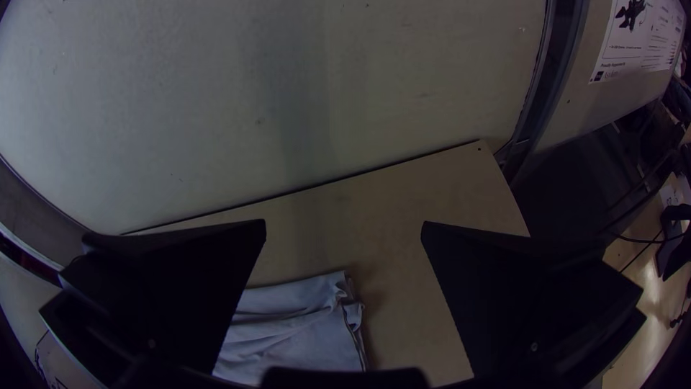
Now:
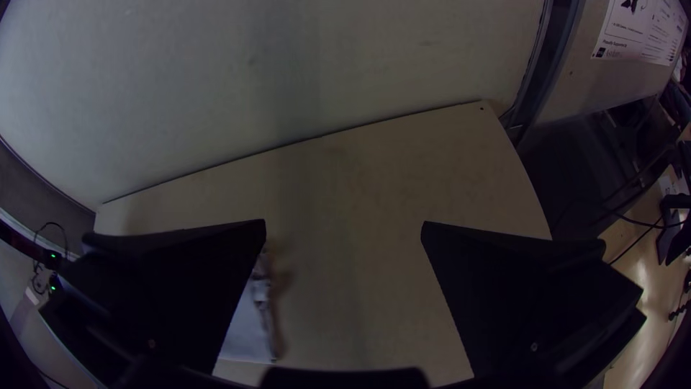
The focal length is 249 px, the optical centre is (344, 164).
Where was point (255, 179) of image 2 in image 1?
[269, 222]
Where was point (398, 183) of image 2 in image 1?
[399, 227]
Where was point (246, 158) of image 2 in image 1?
[260, 201]
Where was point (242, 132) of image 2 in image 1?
[256, 179]
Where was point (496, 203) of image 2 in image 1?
hidden
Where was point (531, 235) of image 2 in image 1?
hidden
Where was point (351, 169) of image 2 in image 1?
[357, 214]
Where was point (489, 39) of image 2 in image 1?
[485, 85]
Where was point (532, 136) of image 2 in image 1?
[531, 162]
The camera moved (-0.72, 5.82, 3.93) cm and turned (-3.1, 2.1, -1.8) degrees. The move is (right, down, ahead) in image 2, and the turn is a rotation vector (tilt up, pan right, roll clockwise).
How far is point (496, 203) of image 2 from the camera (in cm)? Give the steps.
In image 1: hidden, so can't triangulate
Depth ≈ 32.4 cm
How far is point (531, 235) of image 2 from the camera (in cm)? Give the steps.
In image 1: hidden, so can't triangulate
Depth ≈ 28.4 cm
